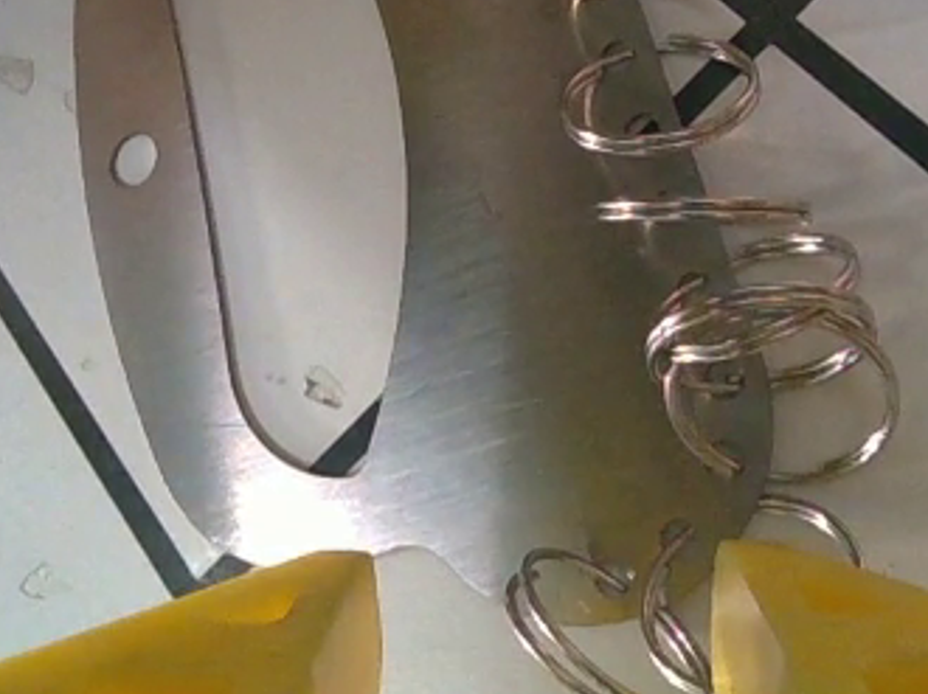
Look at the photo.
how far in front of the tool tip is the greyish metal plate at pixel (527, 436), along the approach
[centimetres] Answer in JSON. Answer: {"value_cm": 3.4}
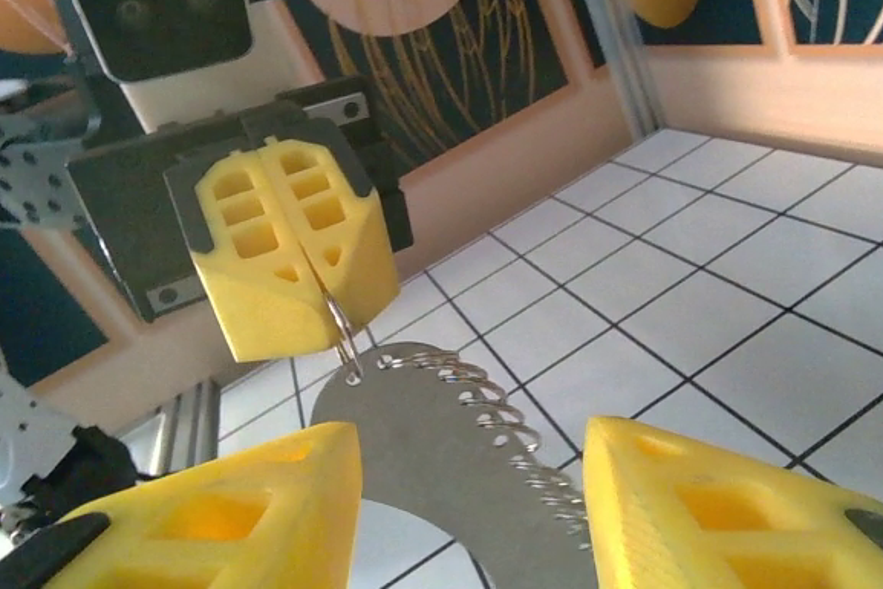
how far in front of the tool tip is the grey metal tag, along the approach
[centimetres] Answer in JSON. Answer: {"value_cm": 4.4}
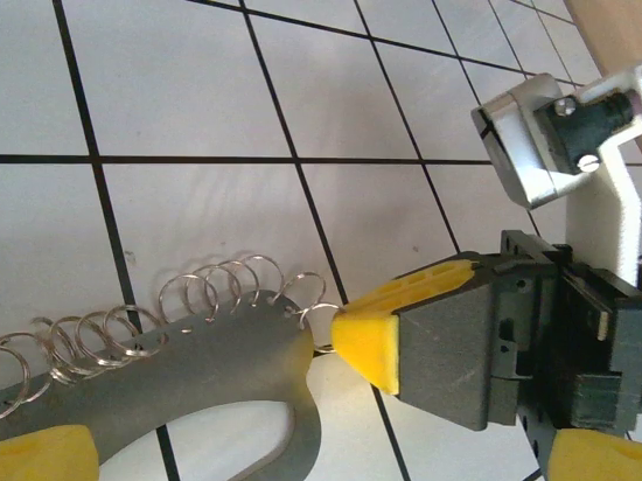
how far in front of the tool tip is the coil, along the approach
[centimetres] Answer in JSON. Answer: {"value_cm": 6.1}
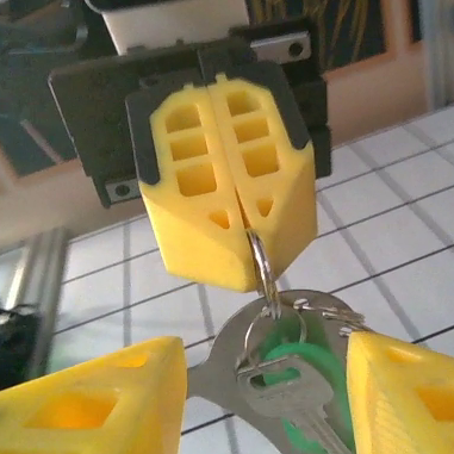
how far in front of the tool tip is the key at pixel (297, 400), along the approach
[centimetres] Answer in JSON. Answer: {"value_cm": 2.0}
